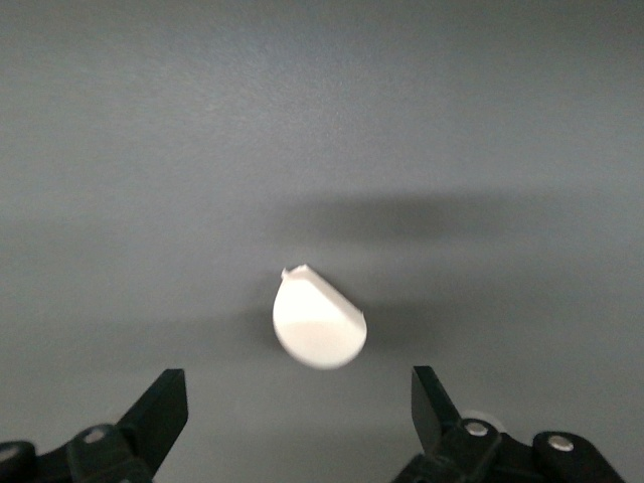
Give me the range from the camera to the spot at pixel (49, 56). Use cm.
23.8 centimetres
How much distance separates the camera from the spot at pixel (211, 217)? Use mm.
260 millimetres
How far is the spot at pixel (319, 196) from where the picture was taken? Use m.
0.257 metres
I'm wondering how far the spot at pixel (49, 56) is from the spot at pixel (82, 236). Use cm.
11.3 centimetres
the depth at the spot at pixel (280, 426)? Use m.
0.297 metres
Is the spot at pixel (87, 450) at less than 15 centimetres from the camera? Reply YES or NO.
YES
